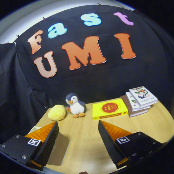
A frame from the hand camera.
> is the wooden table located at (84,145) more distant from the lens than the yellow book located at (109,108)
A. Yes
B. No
B. No
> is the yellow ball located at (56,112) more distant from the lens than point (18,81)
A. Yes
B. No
B. No
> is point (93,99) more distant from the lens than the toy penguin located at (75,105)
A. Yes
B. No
A. Yes
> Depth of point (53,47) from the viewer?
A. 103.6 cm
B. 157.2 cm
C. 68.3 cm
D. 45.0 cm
C. 68.3 cm
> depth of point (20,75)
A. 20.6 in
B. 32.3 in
B. 32.3 in
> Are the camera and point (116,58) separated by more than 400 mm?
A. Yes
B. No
A. Yes
